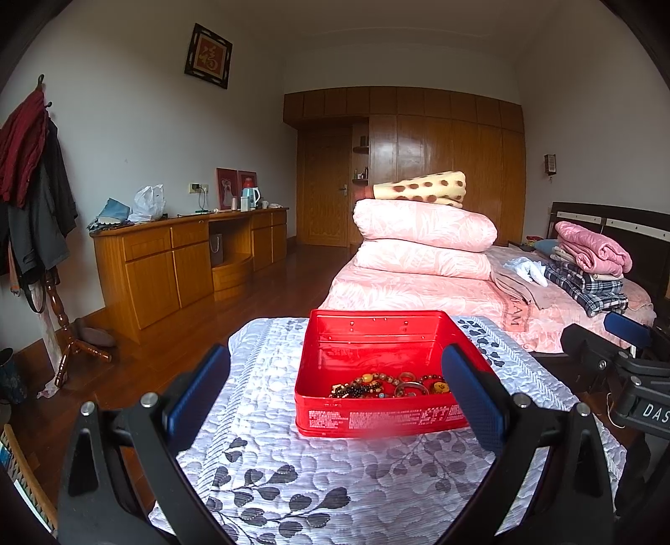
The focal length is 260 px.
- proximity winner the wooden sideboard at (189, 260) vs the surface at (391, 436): surface at (391, 436)
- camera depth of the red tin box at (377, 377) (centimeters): 35.9
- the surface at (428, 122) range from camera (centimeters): 294.7
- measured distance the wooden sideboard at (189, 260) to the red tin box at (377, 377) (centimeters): 162.9
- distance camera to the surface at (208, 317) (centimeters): 161.4
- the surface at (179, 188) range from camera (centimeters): 184.9
